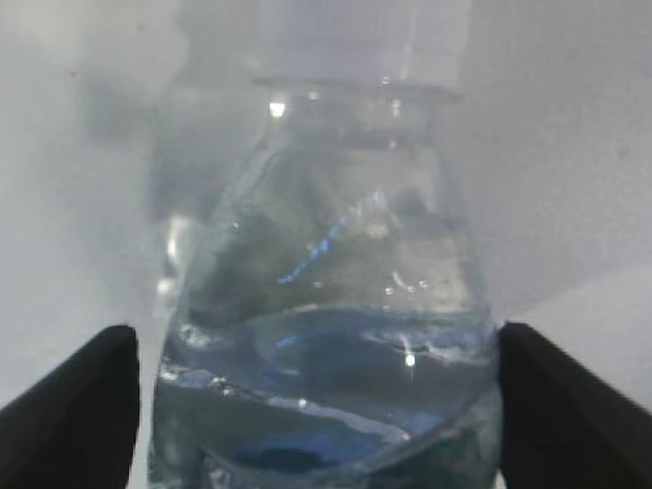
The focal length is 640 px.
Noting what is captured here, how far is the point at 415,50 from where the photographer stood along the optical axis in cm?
12.6

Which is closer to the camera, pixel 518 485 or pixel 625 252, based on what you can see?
pixel 518 485

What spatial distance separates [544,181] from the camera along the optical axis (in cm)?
13.4

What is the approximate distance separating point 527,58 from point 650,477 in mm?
81

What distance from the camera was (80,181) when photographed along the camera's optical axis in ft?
0.439

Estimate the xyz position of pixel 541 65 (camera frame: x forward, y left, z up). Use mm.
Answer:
(127, -43, 35)

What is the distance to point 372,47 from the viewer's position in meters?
0.126

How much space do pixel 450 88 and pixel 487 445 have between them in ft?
0.220

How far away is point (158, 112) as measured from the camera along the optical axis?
129 millimetres

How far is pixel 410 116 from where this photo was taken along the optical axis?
0.427 ft

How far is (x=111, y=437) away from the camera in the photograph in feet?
0.345

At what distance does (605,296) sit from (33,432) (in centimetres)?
11.4

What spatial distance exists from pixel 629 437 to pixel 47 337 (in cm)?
11.7

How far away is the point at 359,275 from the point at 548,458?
4.9 cm

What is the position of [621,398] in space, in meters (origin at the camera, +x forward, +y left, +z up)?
(0.094, -0.042, -0.022)

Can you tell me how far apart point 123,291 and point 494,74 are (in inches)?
3.58

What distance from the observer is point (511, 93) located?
12.9cm

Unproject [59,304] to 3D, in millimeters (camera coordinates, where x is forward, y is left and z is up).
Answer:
(142, 59, -13)

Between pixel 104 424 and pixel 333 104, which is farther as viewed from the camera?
pixel 333 104

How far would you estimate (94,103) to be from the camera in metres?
0.129

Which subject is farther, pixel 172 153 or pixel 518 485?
pixel 172 153
